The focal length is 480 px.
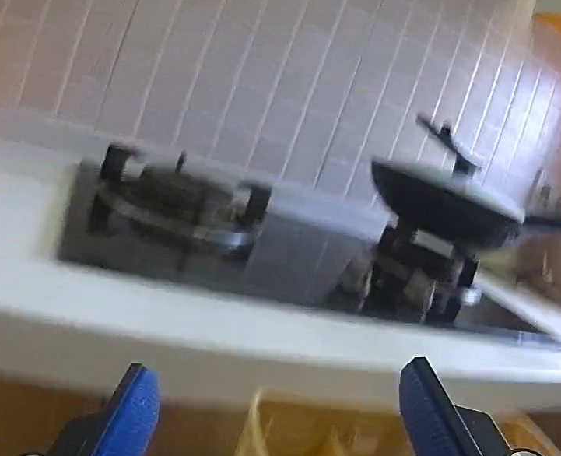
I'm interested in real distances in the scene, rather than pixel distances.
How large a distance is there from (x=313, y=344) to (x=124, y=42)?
647 mm

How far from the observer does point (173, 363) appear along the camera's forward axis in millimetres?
306

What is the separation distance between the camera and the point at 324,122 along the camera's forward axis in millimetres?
948

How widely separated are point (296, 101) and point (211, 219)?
0.431m

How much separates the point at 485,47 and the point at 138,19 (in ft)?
2.588

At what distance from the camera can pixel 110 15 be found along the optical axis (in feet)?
2.431

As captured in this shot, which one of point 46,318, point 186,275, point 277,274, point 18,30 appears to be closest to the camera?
point 46,318

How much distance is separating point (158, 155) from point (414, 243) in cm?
47.6

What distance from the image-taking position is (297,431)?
8.85 inches

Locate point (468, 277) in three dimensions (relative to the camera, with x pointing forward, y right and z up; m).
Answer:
(0.731, 0.305, -0.078)

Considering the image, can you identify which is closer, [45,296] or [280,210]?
[45,296]

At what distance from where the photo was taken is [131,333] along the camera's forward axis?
29.2 centimetres

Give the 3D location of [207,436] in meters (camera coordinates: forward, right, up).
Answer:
(0.350, -0.058, -0.164)

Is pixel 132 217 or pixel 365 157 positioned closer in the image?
pixel 132 217

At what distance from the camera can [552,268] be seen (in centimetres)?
110.8

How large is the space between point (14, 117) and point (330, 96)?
60.2 centimetres

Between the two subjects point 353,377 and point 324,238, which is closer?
point 353,377

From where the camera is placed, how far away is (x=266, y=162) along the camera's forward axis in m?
0.933

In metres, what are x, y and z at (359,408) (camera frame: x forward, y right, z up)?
(0.233, 0.041, -0.093)

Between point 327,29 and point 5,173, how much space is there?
25.54 inches

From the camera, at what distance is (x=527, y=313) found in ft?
2.602

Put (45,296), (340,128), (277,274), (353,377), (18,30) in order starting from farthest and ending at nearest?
(340,128) → (18,30) → (277,274) → (353,377) → (45,296)

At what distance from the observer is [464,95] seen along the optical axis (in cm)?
104.5
